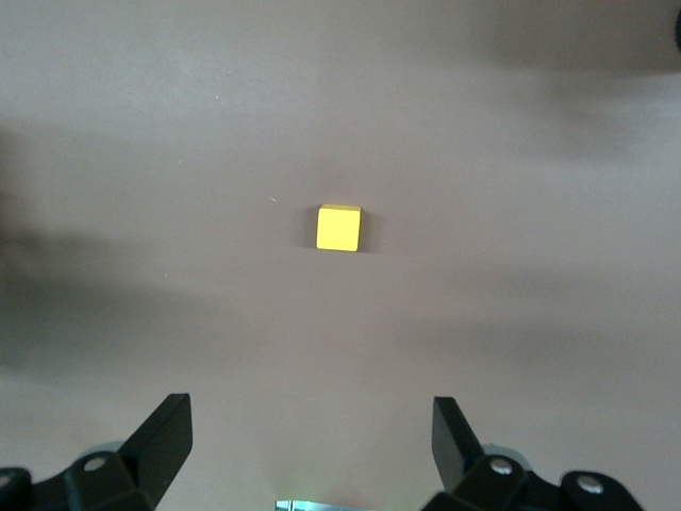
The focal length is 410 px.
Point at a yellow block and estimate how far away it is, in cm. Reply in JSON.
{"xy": [338, 220], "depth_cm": 49.2}
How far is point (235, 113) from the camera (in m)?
0.521
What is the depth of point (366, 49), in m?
0.495
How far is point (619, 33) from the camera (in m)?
0.475
